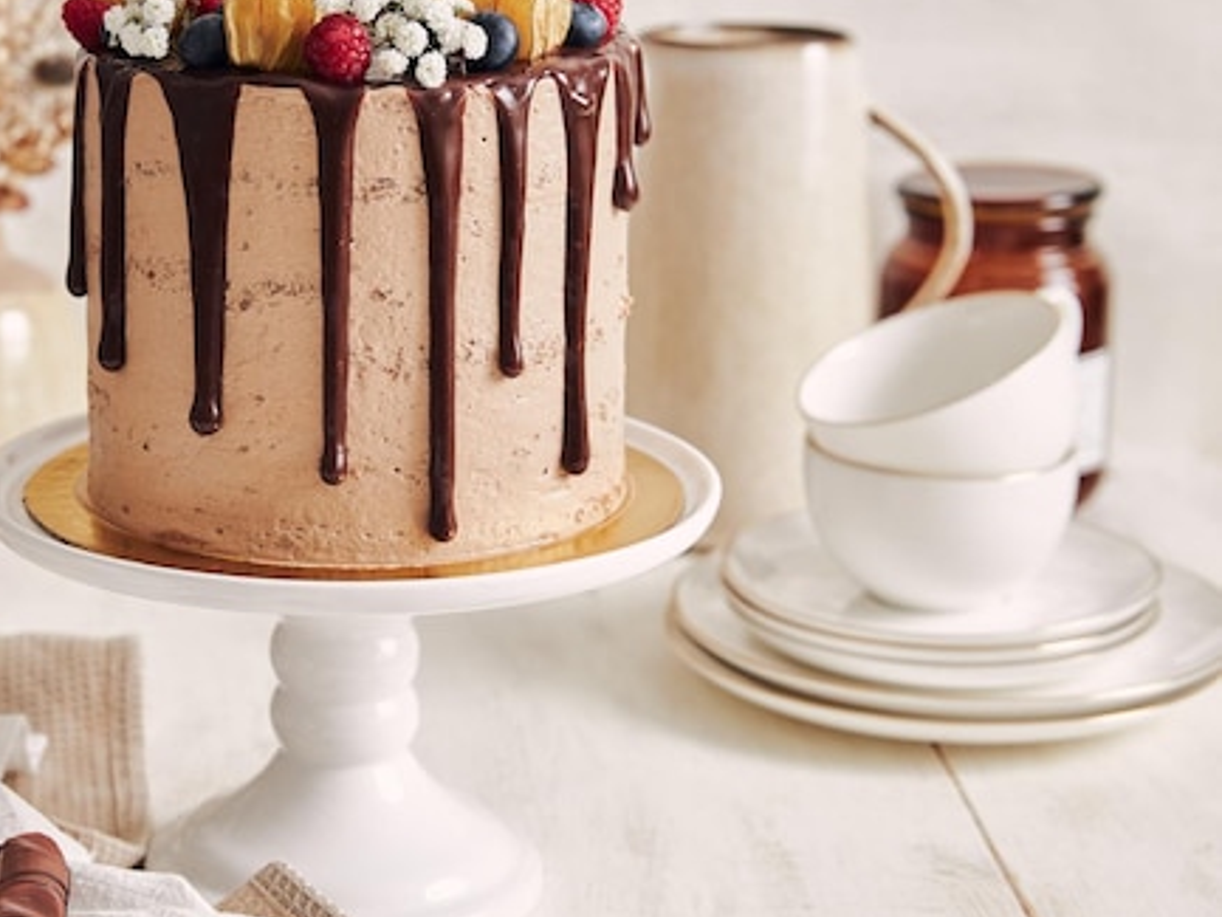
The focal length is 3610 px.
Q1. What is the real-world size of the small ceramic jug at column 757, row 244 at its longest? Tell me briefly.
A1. around 0.7 feet

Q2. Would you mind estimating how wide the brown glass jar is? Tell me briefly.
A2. Just about 0.3 feet.

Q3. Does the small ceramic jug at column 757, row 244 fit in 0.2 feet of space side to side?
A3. no

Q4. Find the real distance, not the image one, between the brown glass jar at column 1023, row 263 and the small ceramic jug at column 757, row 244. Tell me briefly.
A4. 0.4 feet or so.

